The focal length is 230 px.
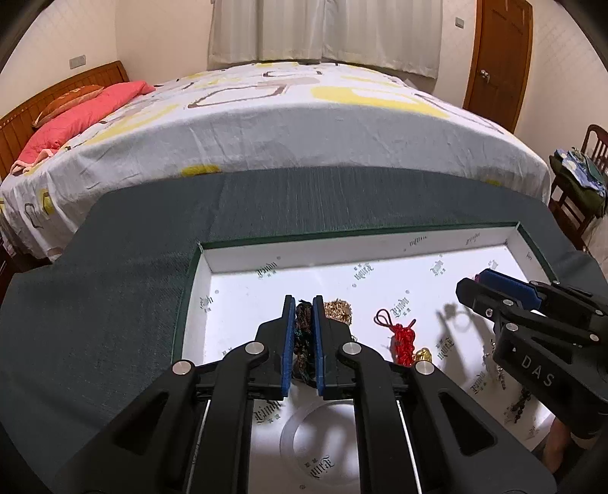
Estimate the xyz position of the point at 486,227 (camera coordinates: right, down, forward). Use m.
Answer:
(0.182, -0.018, 0.182)

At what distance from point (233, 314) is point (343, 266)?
3.68 inches

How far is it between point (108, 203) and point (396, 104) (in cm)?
52.4

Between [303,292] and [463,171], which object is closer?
[303,292]

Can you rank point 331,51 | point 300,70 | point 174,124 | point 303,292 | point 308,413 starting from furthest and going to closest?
point 331,51 > point 300,70 > point 174,124 > point 303,292 > point 308,413

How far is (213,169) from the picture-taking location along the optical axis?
34.5 centimetres

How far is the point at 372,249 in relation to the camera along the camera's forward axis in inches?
7.20

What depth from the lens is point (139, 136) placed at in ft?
1.033

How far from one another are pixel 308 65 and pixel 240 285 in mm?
1559

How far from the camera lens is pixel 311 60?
1.211m

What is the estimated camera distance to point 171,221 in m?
0.245

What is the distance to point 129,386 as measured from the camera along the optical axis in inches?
4.36

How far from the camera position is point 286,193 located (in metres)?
0.288

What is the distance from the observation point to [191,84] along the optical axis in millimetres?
759

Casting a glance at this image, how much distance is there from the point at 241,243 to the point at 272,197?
0.132 meters

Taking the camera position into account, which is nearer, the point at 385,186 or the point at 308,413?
the point at 308,413

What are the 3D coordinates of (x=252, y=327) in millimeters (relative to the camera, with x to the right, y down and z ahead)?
(-35, 56, 152)
